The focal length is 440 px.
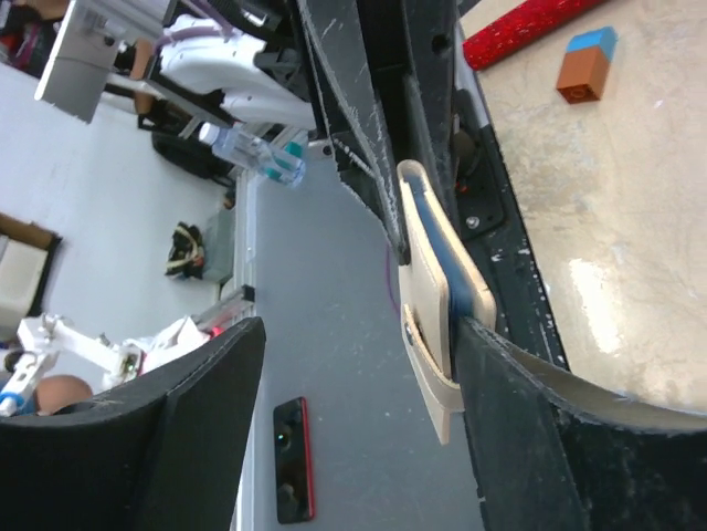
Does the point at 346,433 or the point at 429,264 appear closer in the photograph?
the point at 429,264

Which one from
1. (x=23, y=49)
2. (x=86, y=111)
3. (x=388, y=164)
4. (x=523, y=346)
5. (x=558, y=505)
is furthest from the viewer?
(x=23, y=49)

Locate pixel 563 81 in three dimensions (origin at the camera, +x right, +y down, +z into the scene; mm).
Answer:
(193, -182, 411)

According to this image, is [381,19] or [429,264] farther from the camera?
[381,19]

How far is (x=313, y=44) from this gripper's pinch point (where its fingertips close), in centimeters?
12.2

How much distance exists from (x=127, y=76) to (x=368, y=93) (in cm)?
127.2

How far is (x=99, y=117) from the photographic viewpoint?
2.485m

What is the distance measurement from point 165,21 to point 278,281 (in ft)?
1.359

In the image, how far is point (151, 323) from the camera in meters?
2.346

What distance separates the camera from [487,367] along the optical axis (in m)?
0.106

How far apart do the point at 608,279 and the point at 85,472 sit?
1.309 ft

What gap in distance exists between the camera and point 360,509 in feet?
1.619

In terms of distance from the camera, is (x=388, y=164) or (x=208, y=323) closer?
(x=388, y=164)

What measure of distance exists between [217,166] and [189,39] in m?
2.490

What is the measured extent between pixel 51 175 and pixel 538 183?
2558 mm

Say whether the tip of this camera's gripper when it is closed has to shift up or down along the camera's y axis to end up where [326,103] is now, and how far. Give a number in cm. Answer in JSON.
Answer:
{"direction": "up", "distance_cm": 9.6}

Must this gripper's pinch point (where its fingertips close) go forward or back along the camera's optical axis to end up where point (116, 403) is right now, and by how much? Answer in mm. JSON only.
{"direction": "back", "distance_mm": 76}

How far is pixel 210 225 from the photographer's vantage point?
8.845ft

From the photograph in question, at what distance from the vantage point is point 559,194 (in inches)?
16.56

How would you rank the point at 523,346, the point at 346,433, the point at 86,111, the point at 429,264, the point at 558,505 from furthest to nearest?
1. the point at 86,111
2. the point at 346,433
3. the point at 523,346
4. the point at 429,264
5. the point at 558,505

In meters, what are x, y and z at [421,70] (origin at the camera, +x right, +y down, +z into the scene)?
(0.023, -0.077, 0.165)

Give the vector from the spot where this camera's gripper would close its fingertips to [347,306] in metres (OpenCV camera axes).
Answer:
(-0.019, 0.030, 0.451)

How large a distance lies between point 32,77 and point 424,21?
295.3 cm

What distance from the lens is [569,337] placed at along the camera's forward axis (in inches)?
14.98

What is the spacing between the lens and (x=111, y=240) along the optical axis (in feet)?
7.627

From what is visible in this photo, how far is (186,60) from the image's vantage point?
42.2 centimetres

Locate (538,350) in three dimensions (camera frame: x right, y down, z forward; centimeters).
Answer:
(16.1, 7.1, 39.5)
